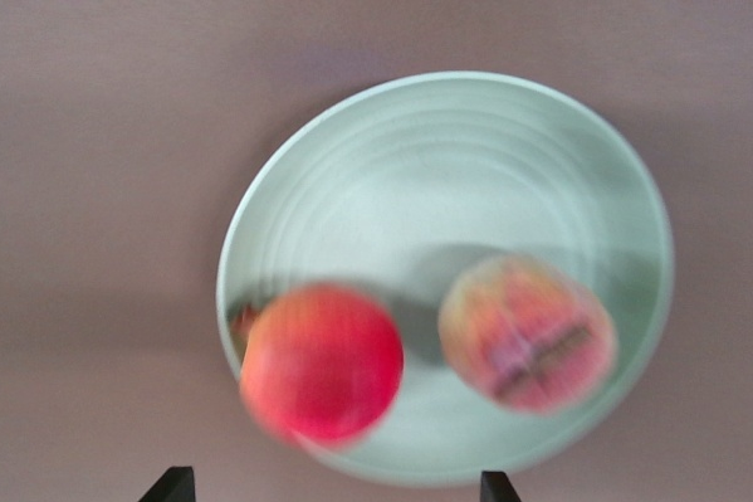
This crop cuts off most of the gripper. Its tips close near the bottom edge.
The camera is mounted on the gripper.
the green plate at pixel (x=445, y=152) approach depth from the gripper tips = 3.4 in
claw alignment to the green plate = right: 1.8 in, then up: 4.9 in
